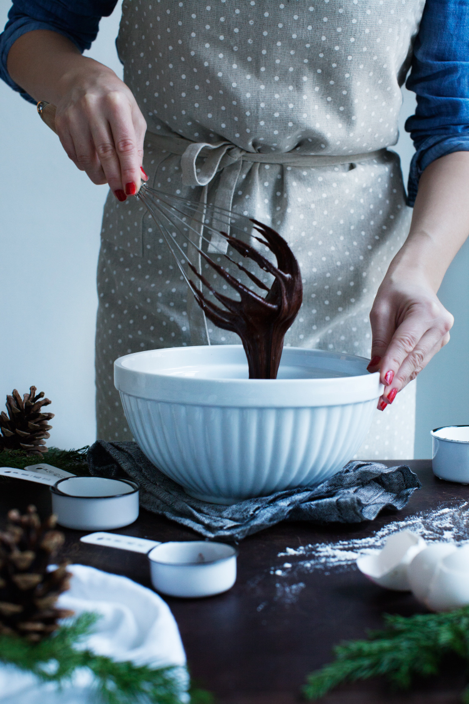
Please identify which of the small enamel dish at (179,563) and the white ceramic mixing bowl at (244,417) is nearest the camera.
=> the small enamel dish
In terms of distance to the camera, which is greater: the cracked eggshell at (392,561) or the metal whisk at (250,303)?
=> the metal whisk
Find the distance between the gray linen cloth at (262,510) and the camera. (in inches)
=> ~37.7 inches
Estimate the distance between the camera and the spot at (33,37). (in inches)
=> ~52.6 inches
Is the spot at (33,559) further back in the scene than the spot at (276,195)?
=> no
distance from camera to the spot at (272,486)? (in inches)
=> ~39.2 inches
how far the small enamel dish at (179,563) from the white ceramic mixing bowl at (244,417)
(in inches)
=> ~7.0 inches
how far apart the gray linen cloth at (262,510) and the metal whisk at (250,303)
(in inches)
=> ~9.2 inches
